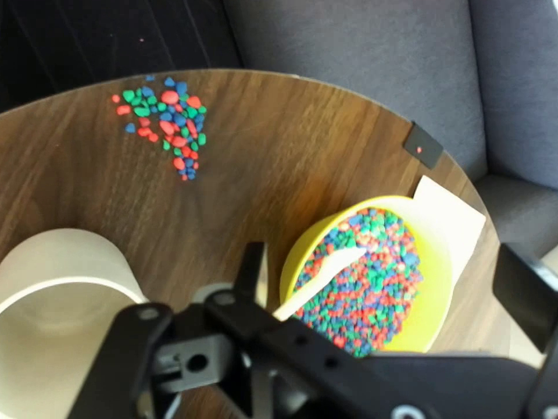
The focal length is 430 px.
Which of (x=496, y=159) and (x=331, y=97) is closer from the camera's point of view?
(x=331, y=97)

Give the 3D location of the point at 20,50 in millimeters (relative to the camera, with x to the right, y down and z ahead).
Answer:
(-643, -395, 1099)

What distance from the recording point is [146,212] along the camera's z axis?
1.022ft

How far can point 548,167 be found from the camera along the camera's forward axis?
1.309 metres

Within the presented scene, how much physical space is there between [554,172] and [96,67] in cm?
139.4

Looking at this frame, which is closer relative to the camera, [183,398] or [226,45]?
[183,398]

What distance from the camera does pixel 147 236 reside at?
316mm

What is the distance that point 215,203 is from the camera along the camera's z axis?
0.334m

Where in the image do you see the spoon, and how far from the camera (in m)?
(326,273), 0.330 m

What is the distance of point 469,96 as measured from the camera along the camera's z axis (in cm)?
131.5

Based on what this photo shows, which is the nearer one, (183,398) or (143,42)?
(183,398)

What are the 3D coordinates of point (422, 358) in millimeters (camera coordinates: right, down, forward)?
(32, 33, 93)

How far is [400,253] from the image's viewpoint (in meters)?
0.374

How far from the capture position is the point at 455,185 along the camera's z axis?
17.88 inches

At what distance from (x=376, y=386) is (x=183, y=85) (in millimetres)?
270

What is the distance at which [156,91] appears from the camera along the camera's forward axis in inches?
11.66

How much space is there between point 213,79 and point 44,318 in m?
0.200

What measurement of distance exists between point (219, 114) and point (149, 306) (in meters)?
0.232
